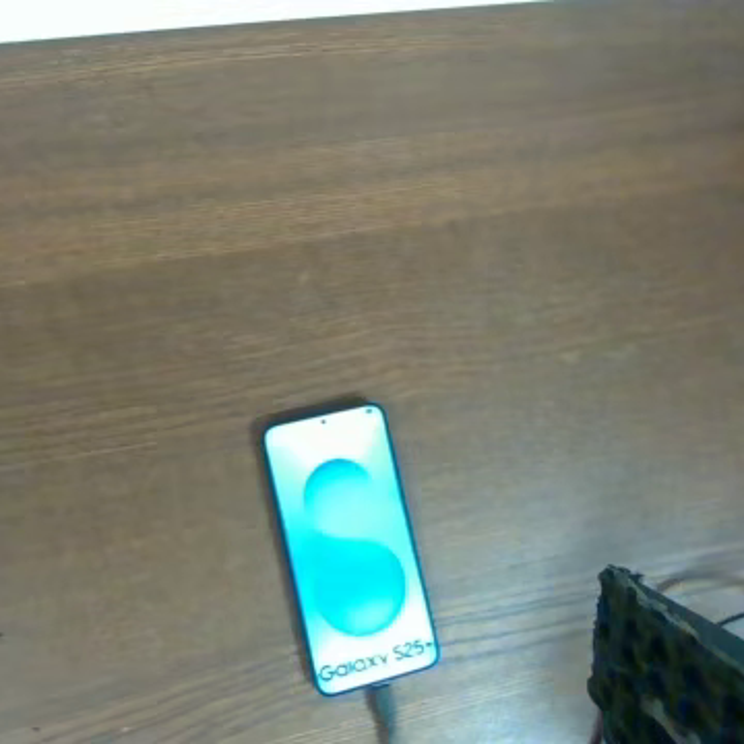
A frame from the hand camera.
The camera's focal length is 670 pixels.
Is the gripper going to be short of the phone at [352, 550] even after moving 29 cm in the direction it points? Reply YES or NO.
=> NO
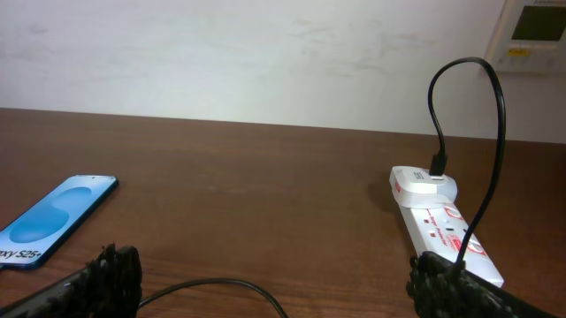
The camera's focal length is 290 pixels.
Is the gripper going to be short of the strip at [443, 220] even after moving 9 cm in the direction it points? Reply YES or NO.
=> YES
